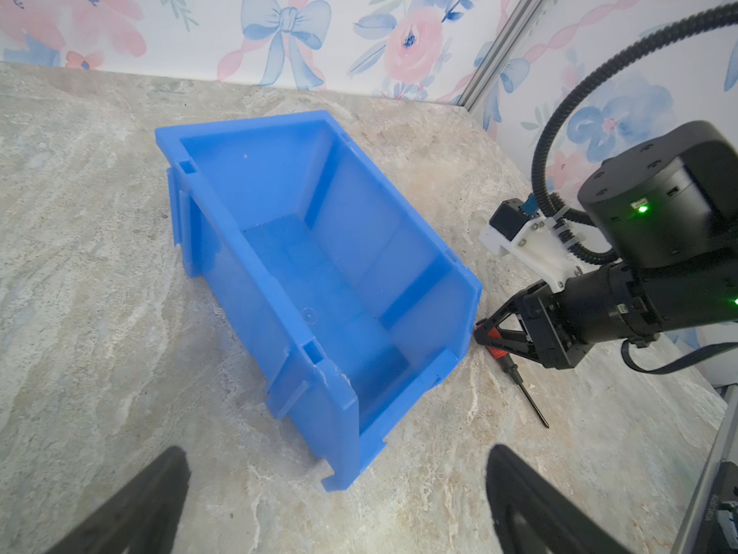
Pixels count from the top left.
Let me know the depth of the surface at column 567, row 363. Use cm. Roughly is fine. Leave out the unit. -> 28
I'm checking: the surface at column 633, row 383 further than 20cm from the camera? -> Yep.
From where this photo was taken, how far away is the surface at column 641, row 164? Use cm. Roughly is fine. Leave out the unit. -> 22
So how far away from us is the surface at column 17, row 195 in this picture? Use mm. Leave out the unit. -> 236
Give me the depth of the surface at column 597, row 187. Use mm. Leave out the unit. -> 233
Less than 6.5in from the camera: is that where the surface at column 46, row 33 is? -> Nope.
